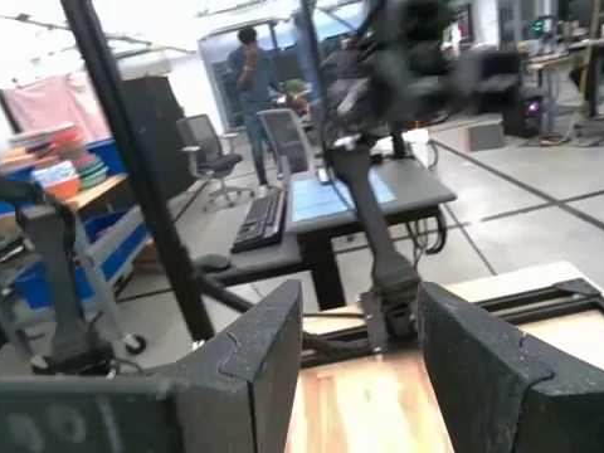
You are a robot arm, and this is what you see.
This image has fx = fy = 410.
Q1. What depth would a depth sensor at the camera report for point (x=113, y=303)?
A1. 2.8 m

Q2. What depth would a depth sensor at the camera report for point (x=188, y=282)?
A2. 0.8 m

Q3. What depth would a depth sensor at the camera report for point (x=169, y=335)?
A3. 3.0 m

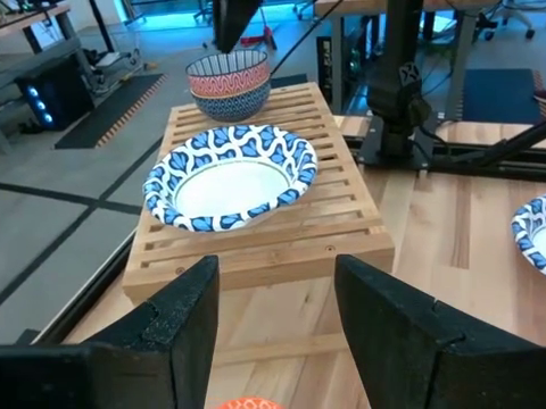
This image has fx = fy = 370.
Q4. What depth would a depth sensor at the camera report for point (x=255, y=368)?
A4. 0.4 m

Q5. What depth would a depth sensor at the camera report for point (x=249, y=362)?
A5. 0.4 m

Q6. What depth would a depth sensor at the camera report for point (x=154, y=135)?
A6. 3.1 m

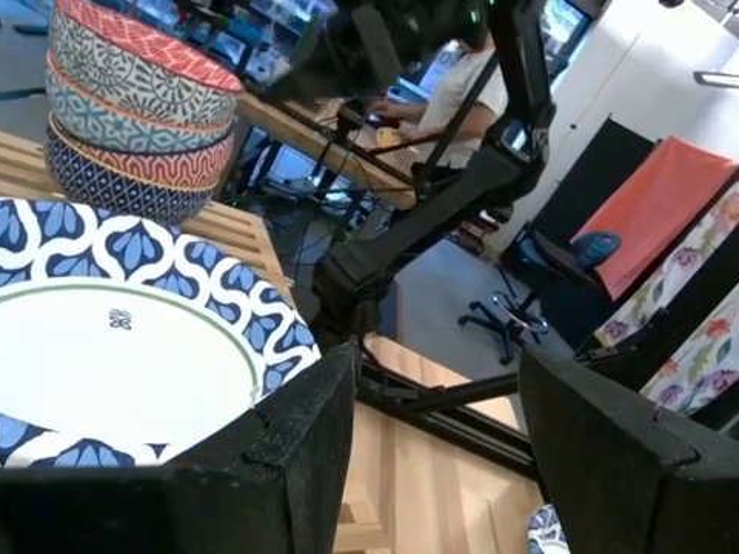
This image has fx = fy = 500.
Q7. What depth would a depth sensor at the camera report for point (x=627, y=250)?
A7. 3.5 m

Q8. What depth would a depth sensor at the camera report for point (x=736, y=396)?
A8. 2.4 m

Q9. What depth would a depth sensor at the camera report for point (x=86, y=120)?
A9. 0.3 m

